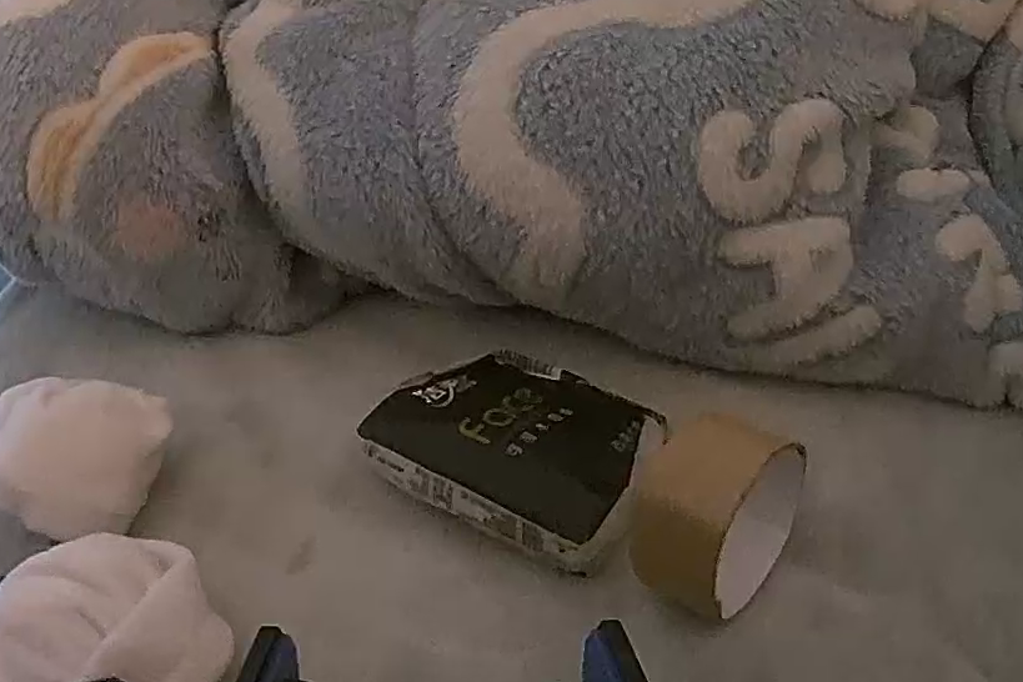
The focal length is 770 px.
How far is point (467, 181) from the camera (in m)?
0.20
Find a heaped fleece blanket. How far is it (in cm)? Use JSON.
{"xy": [798, 80], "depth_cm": 18.1}
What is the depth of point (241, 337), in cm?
28.2
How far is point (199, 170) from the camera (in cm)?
23.3
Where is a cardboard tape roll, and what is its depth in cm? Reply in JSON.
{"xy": [722, 486], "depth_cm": 14.3}
